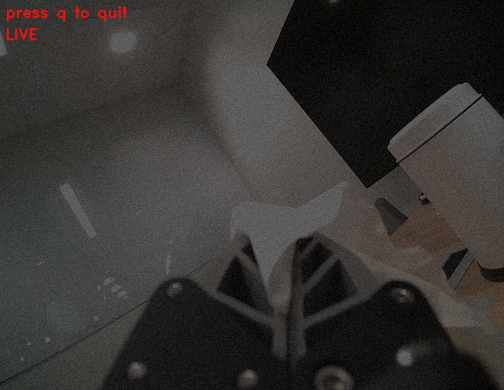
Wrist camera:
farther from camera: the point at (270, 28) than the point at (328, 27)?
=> Yes.
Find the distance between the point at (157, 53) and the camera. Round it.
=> 2.8 metres.
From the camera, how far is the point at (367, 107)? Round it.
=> 1.4 metres.
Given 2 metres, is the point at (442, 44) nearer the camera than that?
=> Yes.
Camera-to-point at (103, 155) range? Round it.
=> 2.9 metres.
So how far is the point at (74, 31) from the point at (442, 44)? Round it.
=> 2.4 metres.
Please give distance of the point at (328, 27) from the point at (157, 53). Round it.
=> 2.0 metres.
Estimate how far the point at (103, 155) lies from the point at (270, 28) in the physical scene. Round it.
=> 1.9 metres.
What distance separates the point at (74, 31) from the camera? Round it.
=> 2.1 metres.
